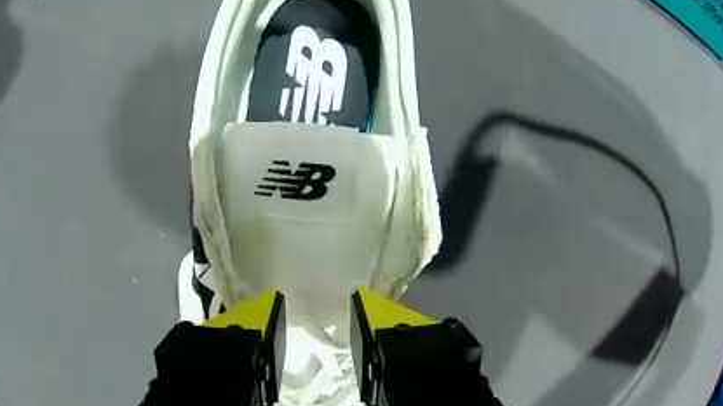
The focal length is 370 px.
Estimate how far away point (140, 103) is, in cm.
20.2
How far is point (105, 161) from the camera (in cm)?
19.9
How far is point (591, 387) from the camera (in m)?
0.22
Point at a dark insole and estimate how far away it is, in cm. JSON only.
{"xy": [316, 77], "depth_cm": 16.9}
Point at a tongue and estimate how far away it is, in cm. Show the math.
Location: (307, 190)
Opposite edges: (221, 205), (383, 239)
Size in pixels = sqrt((383 - 221)^2 + (239 - 205)^2) = 166 px
Actual size: about 5.6 cm
Depth = focal length * actual size / size in pixels = 370 * 5.6 / 166 = 12.5 cm
